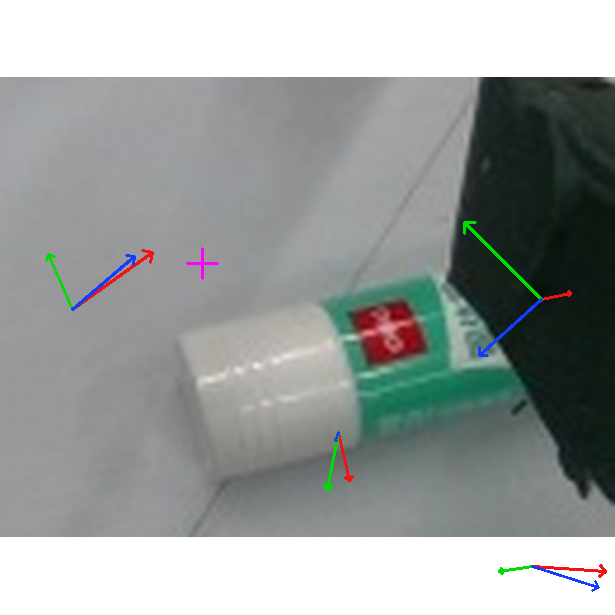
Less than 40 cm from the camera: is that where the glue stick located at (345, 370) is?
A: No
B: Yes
B
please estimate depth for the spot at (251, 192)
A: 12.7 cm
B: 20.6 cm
B
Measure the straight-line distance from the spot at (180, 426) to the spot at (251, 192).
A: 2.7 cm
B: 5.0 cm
B
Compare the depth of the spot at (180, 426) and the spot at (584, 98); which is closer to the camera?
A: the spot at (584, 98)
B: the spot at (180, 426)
A
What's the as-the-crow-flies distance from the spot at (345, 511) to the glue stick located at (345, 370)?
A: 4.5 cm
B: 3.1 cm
B
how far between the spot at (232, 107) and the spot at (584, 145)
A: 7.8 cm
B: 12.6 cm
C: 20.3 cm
B
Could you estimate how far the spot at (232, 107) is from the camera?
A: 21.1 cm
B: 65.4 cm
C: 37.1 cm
A
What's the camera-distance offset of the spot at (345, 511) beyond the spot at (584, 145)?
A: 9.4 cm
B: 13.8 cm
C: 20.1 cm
A
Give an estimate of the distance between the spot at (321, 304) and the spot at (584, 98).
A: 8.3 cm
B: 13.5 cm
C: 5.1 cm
A
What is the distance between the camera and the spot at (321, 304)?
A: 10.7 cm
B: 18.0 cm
B
